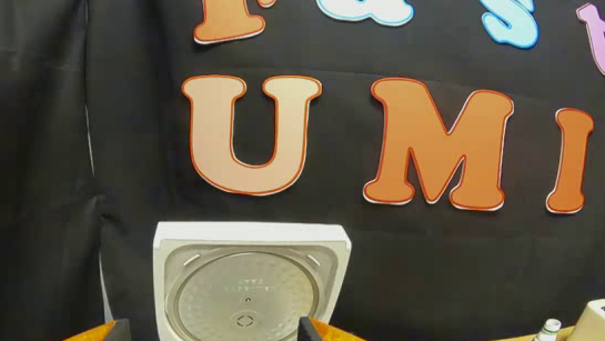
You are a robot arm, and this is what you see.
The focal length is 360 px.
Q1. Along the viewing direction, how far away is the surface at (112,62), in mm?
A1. Approx. 836 mm

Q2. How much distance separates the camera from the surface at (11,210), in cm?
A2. Approx. 55.3 cm

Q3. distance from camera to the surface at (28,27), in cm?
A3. Approx. 57.5 cm

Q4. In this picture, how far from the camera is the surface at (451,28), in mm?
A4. Approx. 768 mm

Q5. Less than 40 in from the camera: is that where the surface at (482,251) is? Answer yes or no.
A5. Yes

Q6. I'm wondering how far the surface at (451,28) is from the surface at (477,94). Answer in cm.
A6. Approx. 19.4 cm

